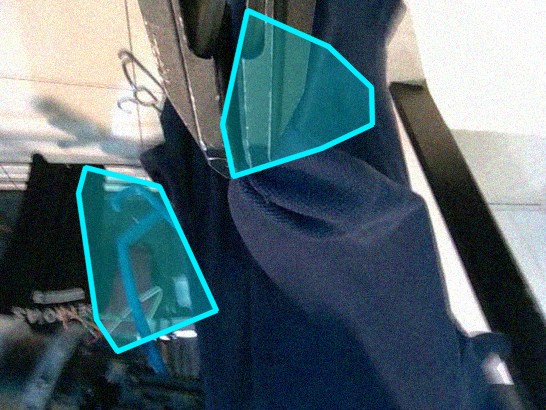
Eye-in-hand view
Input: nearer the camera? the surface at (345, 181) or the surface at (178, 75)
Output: surface at (178, 75)
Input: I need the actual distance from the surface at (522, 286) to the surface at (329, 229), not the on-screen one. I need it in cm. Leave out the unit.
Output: 99
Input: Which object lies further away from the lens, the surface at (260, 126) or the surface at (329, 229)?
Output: surface at (329, 229)
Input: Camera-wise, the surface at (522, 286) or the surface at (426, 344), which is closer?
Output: surface at (426, 344)
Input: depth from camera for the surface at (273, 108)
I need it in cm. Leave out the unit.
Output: 7
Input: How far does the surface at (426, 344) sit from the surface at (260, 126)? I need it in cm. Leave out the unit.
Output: 12
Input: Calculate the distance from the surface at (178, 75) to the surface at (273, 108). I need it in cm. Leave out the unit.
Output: 2
